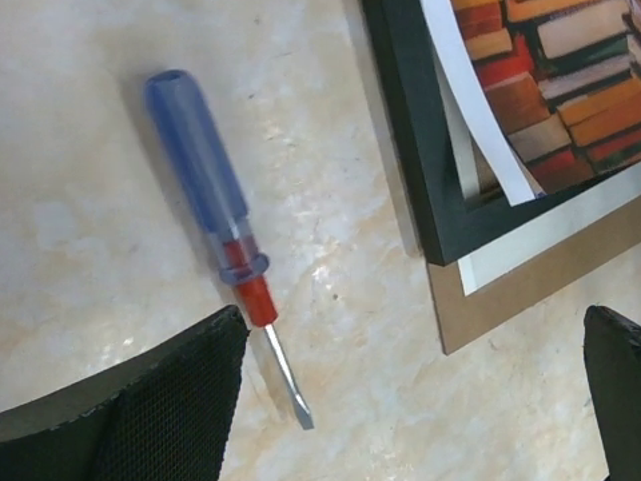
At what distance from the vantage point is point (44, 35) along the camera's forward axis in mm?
209

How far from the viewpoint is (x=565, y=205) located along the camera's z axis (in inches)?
13.45

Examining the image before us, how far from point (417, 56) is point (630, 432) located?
19.2 cm

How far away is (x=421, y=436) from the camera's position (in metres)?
0.315

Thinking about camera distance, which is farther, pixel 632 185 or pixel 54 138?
pixel 632 185

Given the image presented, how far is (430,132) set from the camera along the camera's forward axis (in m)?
0.264

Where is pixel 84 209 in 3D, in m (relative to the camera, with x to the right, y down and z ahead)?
(-0.083, -0.011, 0.222)

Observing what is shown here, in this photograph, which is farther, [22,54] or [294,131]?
[294,131]

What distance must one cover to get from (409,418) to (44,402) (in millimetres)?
243

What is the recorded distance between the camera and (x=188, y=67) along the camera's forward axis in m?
0.231

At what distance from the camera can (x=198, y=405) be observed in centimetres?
12.0

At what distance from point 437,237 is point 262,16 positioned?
0.125 metres

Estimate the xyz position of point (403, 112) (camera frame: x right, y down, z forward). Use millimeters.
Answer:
(38, -58, 260)

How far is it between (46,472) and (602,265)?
372 millimetres

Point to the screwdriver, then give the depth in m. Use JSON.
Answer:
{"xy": [207, 187], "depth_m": 0.224}

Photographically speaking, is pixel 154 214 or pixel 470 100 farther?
pixel 470 100

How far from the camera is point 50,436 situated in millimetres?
77

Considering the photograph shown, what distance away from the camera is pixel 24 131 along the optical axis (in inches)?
8.28
